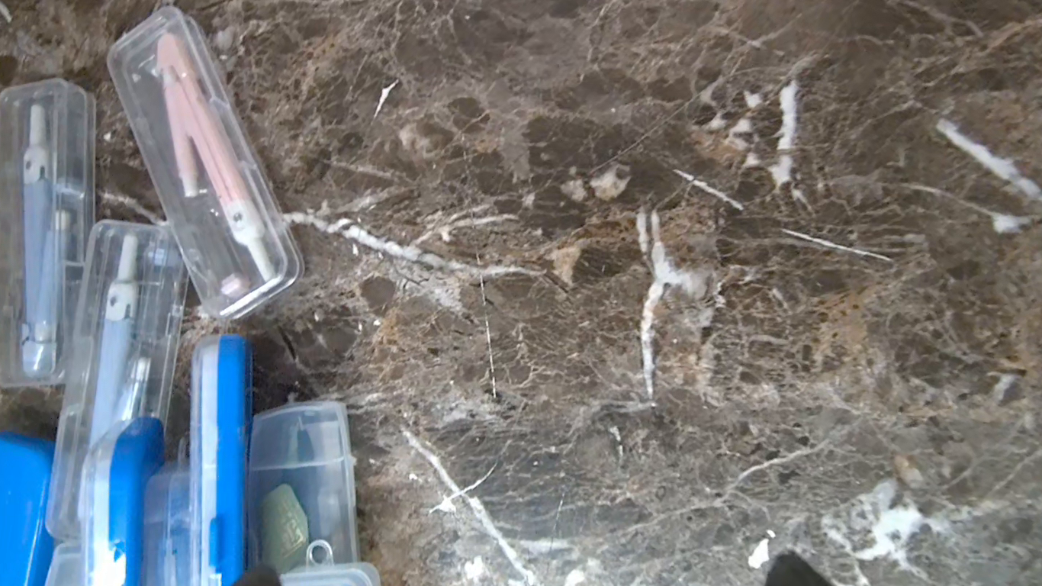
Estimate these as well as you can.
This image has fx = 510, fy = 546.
If this image were split down the middle into two tiles, which tile would lack the marble, left or right? Format: JSON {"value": "left"}
Starting at the middle of the photo, does the path to the marble head towards or away from the left border? Format: JSON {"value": "away from"}
